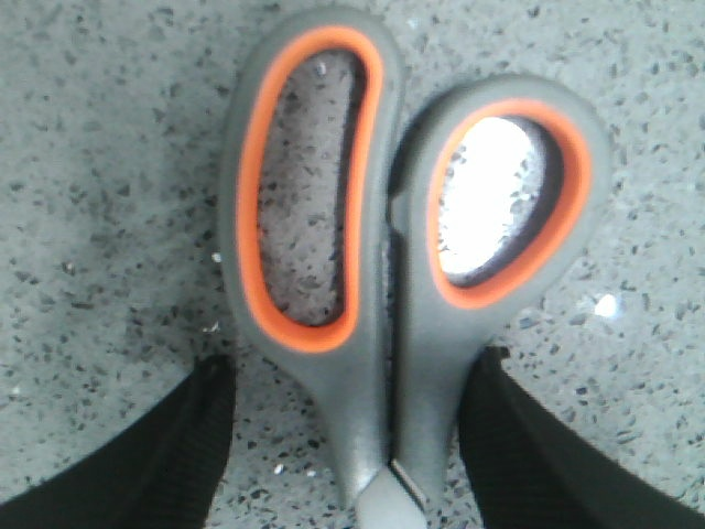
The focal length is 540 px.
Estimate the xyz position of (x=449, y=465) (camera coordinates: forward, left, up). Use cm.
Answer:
(13.0, -2.3, -5.3)

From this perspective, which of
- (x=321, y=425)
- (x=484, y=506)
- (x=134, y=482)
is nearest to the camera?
(x=134, y=482)

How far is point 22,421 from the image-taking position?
4.98 inches

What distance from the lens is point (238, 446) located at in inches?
5.04

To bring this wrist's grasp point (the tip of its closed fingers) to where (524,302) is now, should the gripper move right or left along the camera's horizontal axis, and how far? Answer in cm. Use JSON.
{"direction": "right", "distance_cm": 3.7}

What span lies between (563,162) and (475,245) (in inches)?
1.01

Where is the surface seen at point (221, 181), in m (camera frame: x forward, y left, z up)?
(0.115, 0.028, 0.013)

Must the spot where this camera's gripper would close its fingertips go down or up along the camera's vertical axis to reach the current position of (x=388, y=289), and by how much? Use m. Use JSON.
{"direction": "up", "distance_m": 0.023}

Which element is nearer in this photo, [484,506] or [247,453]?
[484,506]

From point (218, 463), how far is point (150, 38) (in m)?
0.09

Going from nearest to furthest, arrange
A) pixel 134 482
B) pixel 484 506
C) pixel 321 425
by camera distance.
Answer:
1. pixel 134 482
2. pixel 484 506
3. pixel 321 425

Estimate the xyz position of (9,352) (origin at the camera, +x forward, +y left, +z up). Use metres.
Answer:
(0.124, 0.078, -0.025)

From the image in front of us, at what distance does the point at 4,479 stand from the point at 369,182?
0.363 feet

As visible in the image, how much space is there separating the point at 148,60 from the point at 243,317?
5.8cm

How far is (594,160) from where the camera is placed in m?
0.11

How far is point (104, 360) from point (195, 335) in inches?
0.85

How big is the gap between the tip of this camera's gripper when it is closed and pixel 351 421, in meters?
0.007

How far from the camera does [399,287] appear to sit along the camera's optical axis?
117mm

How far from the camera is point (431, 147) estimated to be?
0.360 ft

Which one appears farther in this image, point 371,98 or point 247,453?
point 247,453

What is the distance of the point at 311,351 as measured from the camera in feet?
0.38

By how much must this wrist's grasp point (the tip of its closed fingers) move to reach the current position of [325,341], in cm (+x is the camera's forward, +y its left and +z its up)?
(-0.1, 0.5, 1.2)

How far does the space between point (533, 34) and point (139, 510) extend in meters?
0.11

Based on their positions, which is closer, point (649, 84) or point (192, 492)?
point (192, 492)

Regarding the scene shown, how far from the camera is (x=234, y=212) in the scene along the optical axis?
11.3 cm

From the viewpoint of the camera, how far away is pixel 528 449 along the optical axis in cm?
8.3

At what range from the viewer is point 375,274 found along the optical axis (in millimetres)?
115
